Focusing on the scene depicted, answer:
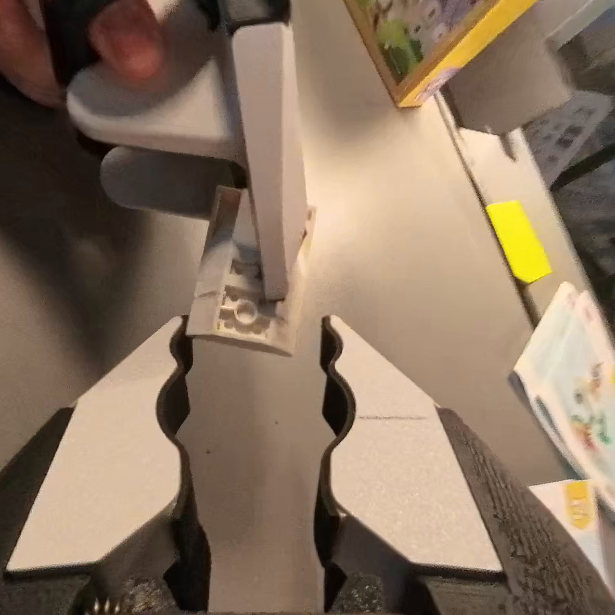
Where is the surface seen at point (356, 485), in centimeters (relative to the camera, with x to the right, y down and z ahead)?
(0.8, 3.3, 7.4)

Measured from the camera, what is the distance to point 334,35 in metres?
0.349

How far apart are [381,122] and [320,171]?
0.101 m

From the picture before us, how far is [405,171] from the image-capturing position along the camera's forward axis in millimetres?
344

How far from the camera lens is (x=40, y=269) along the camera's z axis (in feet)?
0.474

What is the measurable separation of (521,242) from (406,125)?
16.1 centimetres

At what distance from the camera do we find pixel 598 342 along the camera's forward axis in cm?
44.5

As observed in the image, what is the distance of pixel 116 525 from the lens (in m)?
0.061

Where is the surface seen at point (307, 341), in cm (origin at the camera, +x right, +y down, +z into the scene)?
(-0.3, 1.9, 21.5)

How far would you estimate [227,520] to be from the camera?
0.152 metres

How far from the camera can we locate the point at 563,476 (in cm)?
32.8

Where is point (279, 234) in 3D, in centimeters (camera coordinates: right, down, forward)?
(-0.9, -1.8, 11.3)

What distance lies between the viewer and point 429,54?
0.345m

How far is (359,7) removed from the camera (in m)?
0.370
